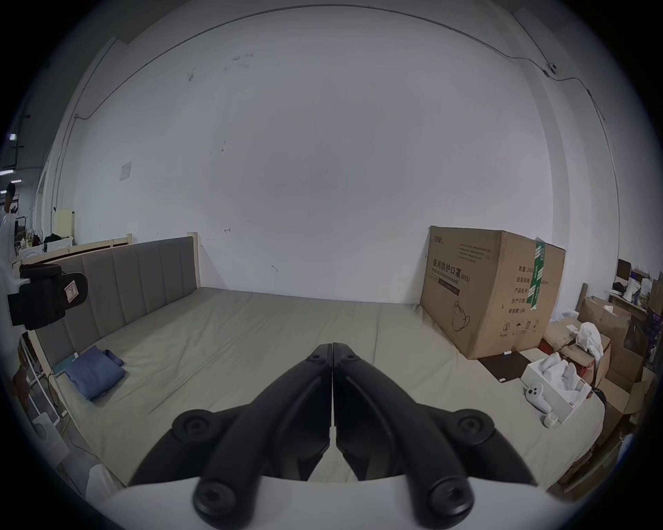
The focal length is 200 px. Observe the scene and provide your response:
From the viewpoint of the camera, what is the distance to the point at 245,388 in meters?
0.434

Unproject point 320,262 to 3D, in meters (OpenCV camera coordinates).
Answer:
(-0.061, -0.016, 1.152)

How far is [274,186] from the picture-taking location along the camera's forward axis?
1.074 m

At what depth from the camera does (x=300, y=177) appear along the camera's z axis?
106.0 cm

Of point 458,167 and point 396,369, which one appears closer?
point 396,369

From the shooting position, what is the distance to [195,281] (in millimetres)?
1140

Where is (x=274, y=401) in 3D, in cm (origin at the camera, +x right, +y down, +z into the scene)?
(-2.0, 4.7, 5.6)

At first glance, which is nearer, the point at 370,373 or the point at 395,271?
the point at 370,373

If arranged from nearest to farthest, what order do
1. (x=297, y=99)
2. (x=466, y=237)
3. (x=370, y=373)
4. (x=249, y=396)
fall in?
(x=370, y=373) → (x=249, y=396) → (x=466, y=237) → (x=297, y=99)

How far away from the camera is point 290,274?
1.172 m

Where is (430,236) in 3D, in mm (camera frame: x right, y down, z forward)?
(606, -176, 1090)

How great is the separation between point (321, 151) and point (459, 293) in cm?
104.3

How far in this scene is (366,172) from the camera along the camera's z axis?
104.0 centimetres

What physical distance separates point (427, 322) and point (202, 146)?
1809mm

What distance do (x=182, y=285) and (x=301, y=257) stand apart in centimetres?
79.0

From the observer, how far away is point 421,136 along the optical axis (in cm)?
96.5

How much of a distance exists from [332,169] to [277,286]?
777 mm

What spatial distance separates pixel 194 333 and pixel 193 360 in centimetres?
18.1

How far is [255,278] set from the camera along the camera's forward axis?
3.889 ft

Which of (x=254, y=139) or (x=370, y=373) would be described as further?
(x=254, y=139)

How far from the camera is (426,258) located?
3.687 ft

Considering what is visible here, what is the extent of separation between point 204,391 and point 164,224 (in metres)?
1.369

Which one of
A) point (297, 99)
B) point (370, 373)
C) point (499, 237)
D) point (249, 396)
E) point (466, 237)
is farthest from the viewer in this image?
point (297, 99)
